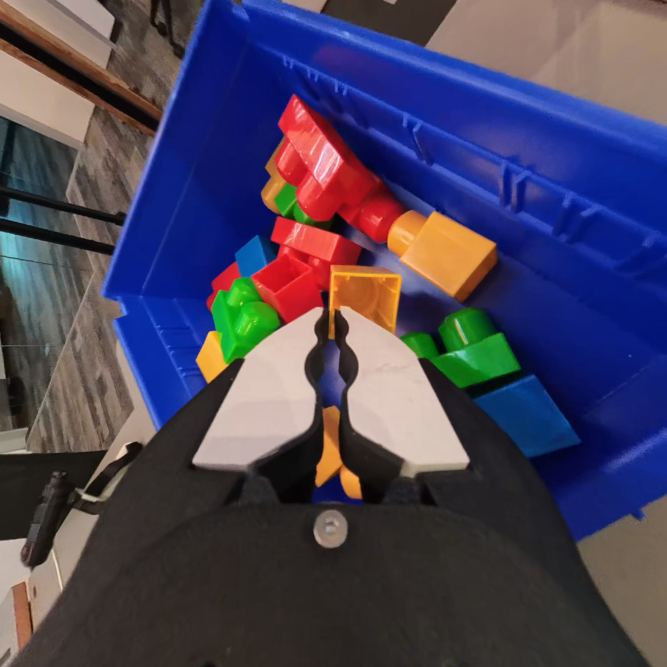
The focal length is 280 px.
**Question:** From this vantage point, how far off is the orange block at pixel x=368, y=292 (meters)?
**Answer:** Approximately 0.146 m.

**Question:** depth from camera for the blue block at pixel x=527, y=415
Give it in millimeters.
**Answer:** Approximately 126 mm.

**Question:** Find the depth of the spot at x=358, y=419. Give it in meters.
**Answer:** Approximately 0.073 m.

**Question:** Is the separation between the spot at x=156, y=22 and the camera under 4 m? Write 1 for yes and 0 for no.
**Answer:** 1

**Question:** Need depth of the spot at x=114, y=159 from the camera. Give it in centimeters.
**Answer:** Approximately 241.4 cm.

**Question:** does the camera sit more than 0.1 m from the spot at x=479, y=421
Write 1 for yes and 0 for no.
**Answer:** 0

